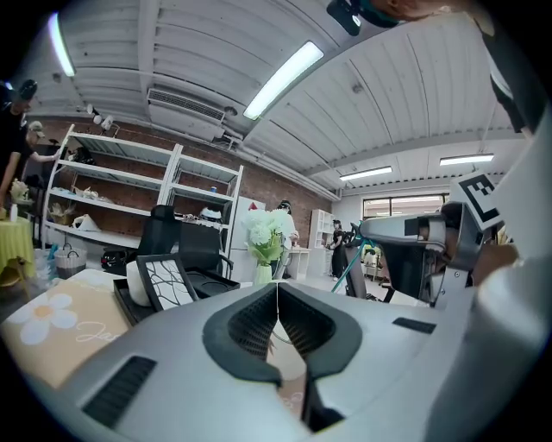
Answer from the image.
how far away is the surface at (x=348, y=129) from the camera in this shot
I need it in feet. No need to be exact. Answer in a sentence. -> The surface at (x=348, y=129) lies at roughly 6 ft from the camera.
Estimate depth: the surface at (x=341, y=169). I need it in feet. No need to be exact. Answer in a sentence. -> In this image, the depth of the surface at (x=341, y=169) is roughly 10 ft.
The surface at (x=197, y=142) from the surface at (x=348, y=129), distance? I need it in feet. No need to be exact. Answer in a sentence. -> In the real scene, the surface at (x=197, y=142) and the surface at (x=348, y=129) are separated by 9 ft, point to point.
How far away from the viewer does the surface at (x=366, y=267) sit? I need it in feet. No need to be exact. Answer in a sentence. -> The distance from the camera to the surface at (x=366, y=267) comes out to 11 ft.
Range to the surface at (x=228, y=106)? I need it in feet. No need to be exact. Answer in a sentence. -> The camera depth at the surface at (x=228, y=106) is 4 ft.
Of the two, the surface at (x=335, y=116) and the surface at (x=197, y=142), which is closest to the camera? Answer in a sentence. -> Of the surface at (x=335, y=116) and the surface at (x=197, y=142), the shallower in depth is the surface at (x=335, y=116).
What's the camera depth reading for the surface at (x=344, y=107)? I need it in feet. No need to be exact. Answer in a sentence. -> The distance from the camera to the surface at (x=344, y=107) is 5 ft.
